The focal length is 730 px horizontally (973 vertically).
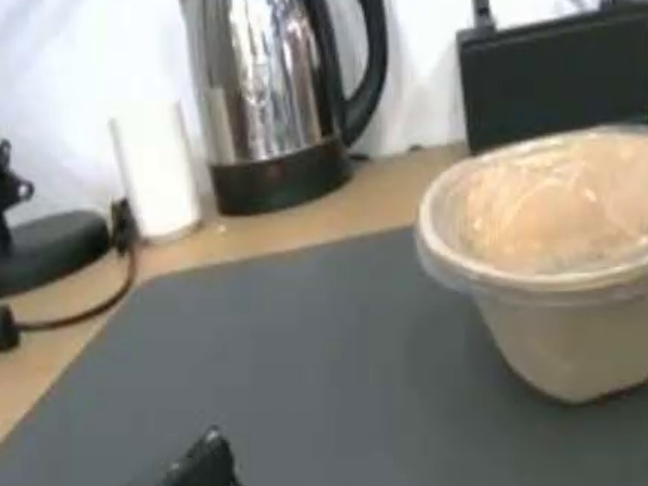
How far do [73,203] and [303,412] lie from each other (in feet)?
2.208

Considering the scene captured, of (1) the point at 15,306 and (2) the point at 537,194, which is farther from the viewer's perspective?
(1) the point at 15,306

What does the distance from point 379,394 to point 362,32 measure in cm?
53.4

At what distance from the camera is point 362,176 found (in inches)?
32.28

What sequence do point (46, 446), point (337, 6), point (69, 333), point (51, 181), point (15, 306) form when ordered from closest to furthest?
1. point (46, 446)
2. point (69, 333)
3. point (15, 306)
4. point (337, 6)
5. point (51, 181)

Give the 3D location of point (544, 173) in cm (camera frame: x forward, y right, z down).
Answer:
(42.4, 13.1, -3.1)

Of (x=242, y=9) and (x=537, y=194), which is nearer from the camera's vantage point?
(x=537, y=194)

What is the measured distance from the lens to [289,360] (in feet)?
1.423

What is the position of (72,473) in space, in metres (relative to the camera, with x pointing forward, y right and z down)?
(0.380, -0.122, 0.087)

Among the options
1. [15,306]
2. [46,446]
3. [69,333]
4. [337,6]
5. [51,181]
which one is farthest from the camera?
[51,181]

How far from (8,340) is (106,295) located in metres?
0.088

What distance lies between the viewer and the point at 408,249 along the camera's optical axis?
559 mm

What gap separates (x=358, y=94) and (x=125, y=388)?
0.427 meters

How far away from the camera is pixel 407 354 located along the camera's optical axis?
0.398m

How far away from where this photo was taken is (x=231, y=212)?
2.562 feet

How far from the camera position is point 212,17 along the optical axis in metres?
0.750

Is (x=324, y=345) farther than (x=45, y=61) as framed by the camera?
No

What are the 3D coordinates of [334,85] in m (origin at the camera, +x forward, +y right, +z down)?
(0.793, 0.014, -0.121)

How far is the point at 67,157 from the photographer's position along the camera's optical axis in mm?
961

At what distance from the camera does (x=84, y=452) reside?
396mm

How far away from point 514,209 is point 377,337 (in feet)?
0.322

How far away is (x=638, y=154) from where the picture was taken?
15.51 inches

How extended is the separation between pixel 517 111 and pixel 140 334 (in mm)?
404
